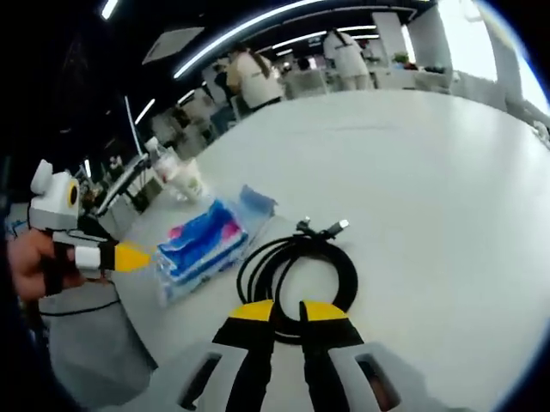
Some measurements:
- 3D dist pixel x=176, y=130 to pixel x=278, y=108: 4002 millimeters.
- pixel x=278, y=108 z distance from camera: 848 millimeters.
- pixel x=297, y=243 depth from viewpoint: 189 millimeters.
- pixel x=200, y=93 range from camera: 2611 millimeters.
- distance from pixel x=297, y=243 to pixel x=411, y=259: 120 millimeters.
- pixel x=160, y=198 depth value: 505 millimeters.
